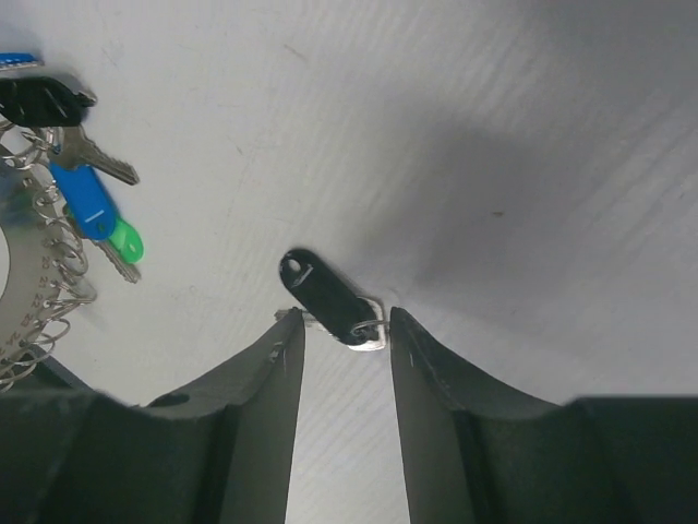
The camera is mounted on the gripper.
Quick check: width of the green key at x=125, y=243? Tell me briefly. The green key at x=125, y=243 is approximately 2 cm in width.
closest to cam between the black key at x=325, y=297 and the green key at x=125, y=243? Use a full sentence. For the black key at x=325, y=297 versus the green key at x=125, y=243, closer to the camera is the black key.
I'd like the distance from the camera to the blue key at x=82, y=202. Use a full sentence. Measured from the camera, the blue key at x=82, y=202 is 21 cm away.
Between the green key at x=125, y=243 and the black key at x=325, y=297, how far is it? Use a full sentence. Between the black key at x=325, y=297 and the green key at x=125, y=243, the distance is 11 cm.
